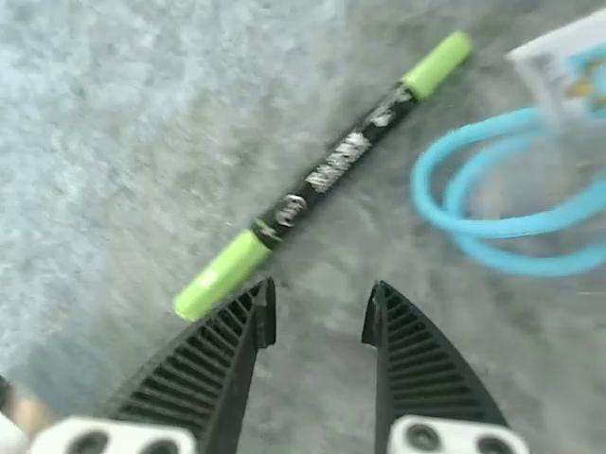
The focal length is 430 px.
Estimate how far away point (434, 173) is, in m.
0.154
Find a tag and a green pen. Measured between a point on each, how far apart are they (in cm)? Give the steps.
Tag: at (562, 82), depth ~ 14.7 cm
Green pen: at (249, 250), depth ~ 15.3 cm
Difference across the image ~ 12.3 cm
Depth difference = 15.3 - 14.7 = 0.6 cm
Distance = sqrt(difference across the image**2 + depth difference**2) = sqrt(12.3**2 + 0.6**2) = 12.3 cm
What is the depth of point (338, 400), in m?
0.154
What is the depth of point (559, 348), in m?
0.143
